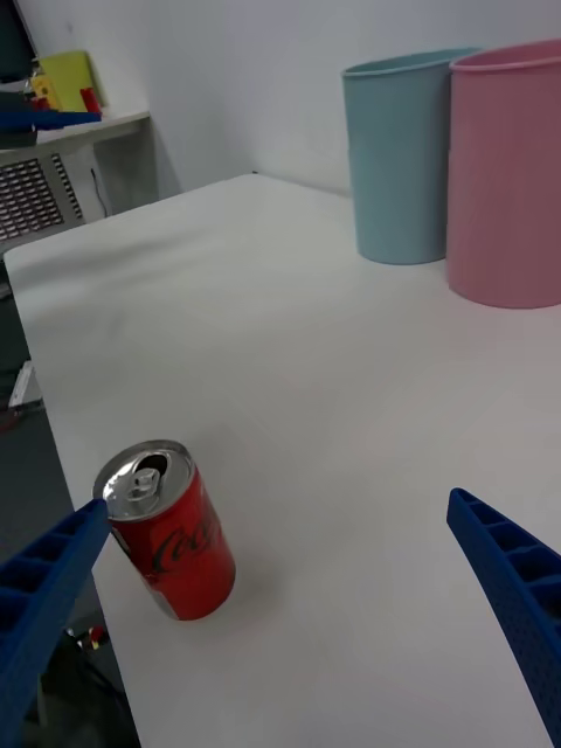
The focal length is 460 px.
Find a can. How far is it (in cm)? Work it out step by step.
Pixel: (158, 505)
Edge pixels: (127, 552), (213, 508)
Apparent size = √((213 − 127)² + (552 − 508)²) = 97 px
Actual size ≈ 4.8 cm
Distance = focal length × actual size ÷ apparent size = 460 × 4.8 ÷ 97 = 22.8 cm
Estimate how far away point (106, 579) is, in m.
0.301
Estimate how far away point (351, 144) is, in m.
0.568
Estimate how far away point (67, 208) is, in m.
2.651
